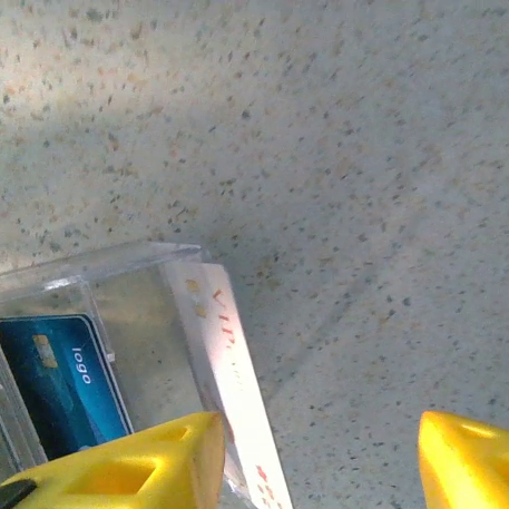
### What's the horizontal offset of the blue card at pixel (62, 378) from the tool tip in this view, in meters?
Left: 0.079 m.

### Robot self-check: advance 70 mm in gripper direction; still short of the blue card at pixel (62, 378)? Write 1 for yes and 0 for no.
0

